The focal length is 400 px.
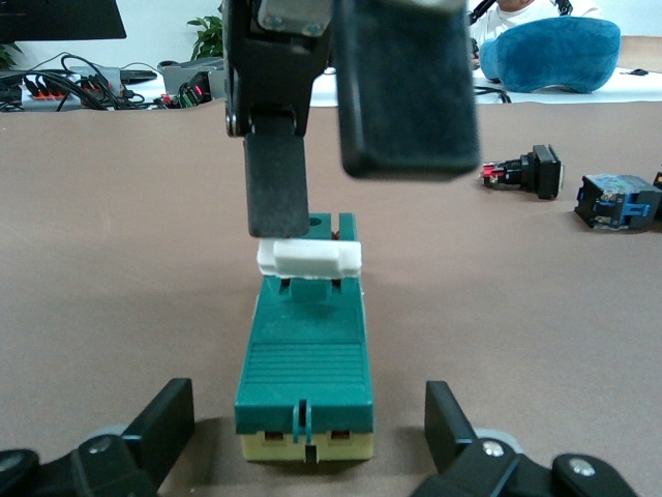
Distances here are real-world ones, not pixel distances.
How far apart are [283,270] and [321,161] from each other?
0.954ft

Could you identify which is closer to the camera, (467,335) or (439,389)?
(439,389)

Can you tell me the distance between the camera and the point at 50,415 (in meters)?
0.151

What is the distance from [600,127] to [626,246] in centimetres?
36.3

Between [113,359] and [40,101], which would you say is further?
[40,101]

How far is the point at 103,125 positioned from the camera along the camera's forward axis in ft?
1.856

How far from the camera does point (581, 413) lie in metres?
0.151

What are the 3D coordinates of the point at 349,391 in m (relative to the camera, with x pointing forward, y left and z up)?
(0.124, -0.005, -0.043)

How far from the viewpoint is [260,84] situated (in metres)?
0.147

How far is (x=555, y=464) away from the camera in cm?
9.8

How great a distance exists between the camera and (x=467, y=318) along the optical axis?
0.200m

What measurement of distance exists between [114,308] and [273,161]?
0.409 ft

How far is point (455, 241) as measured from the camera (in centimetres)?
26.9

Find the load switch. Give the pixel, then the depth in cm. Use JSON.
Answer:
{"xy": [305, 357], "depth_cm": 13.6}

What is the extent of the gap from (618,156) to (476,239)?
11.02 inches

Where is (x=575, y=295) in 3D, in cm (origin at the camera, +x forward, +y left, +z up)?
(21.6, -13.1, -2.3)

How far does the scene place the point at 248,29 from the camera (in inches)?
5.12

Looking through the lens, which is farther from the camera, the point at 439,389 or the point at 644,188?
the point at 644,188
